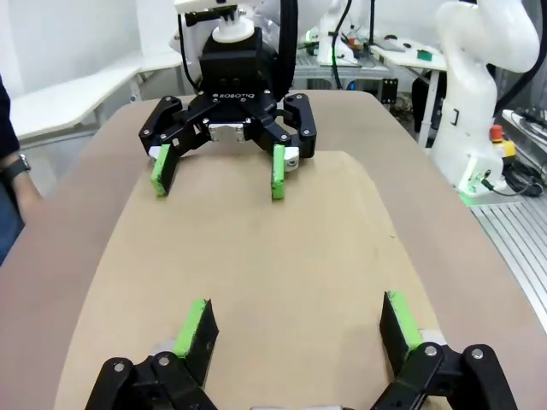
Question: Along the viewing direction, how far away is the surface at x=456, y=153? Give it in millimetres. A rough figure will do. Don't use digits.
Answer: five hundred fifty-two millimetres

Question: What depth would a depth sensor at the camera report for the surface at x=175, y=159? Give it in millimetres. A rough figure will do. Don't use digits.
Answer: two hundred fifty-eight millimetres

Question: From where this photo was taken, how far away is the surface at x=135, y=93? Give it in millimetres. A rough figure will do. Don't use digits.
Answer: one thousand three hundred eighty-five millimetres

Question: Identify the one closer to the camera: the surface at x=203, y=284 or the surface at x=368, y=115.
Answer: the surface at x=203, y=284

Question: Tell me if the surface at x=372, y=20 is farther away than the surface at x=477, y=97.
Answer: yes

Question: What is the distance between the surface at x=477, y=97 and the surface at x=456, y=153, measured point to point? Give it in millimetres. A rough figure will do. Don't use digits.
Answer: one hundred twenty-six millimetres

